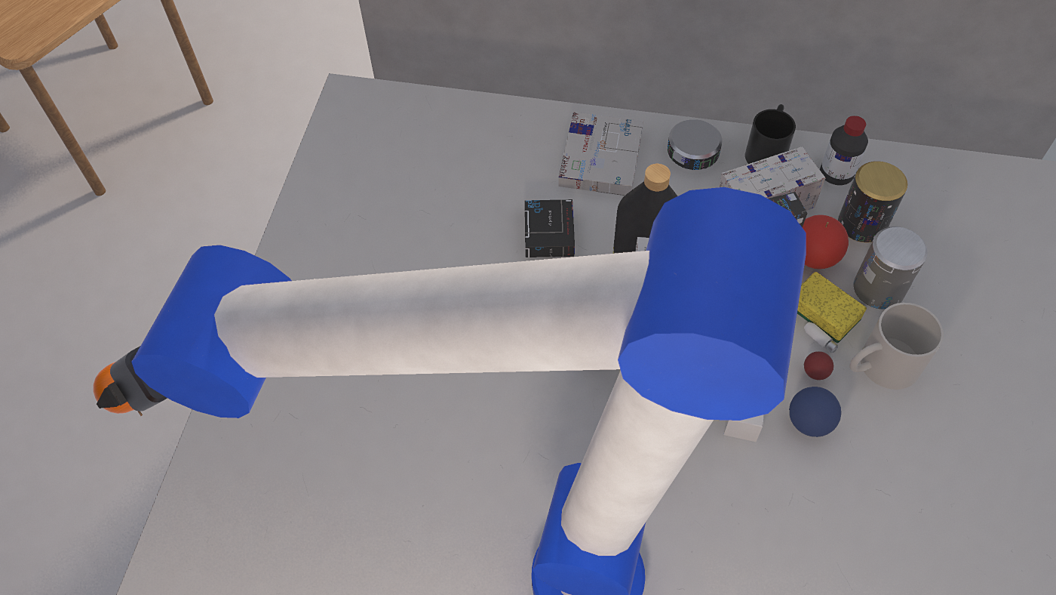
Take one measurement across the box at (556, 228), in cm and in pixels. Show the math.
True size ≈ 7.3 cm
Endpoints: (525, 228), (573, 228)
Apparent size = 573 − 525 = 48 px
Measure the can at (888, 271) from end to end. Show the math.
True size ≈ 12.4 cm
Endpoints: (870, 307), (909, 230)
Apparent size = √((909 − 870)² + (307 − 230)²) = 86 px
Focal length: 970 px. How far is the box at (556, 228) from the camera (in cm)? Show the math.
Depth = focal length × true size ÷ apparent size = 970 × 7.3 ÷ 48 = 147.5 cm
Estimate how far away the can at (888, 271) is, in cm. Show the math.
Depth = focal length × true size ÷ apparent size = 970 × 12.4 ÷ 86 = 139.9 cm
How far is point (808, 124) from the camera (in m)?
1.89
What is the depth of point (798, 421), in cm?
127.7
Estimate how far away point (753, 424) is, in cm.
126.9
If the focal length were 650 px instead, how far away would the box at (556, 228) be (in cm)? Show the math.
Depth = focal length × true size ÷ apparent size = 650 × 7.3 ÷ 48 = 98.9 cm
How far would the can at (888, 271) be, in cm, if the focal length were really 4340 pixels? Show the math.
Depth = focal length × true size ÷ apparent size = 4340 × 12.4 ÷ 86 = 625.8 cm
